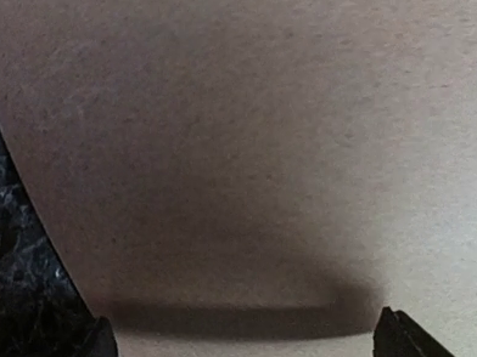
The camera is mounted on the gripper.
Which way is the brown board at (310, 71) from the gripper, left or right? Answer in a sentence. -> To line up with the brown board at (310, 71), the gripper must shift right.
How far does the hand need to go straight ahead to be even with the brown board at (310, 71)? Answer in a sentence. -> Projected onto the approach axis, the distance from the fingertips to the brown board at (310, 71) comes to 3 centimetres.
